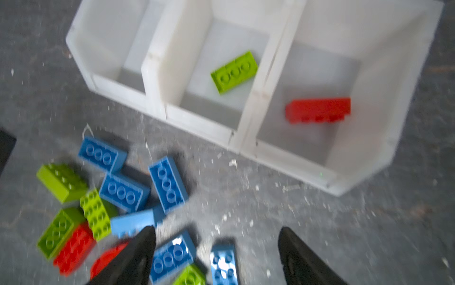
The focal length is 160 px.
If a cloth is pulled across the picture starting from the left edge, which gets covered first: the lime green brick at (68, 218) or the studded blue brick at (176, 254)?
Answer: the lime green brick
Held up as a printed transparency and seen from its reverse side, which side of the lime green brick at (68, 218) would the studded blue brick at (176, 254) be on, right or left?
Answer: left
